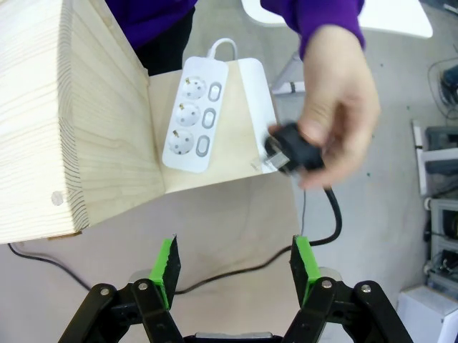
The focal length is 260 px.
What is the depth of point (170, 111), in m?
0.413
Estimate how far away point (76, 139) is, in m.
0.136
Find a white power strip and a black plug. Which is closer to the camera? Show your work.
White power strip: pixel (189, 137), depth: about 37.0 cm
Black plug: pixel (290, 141), depth: about 20.8 cm
Comparison: 20.8 < 37.0
Answer: black plug
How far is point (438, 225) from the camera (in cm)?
131.8
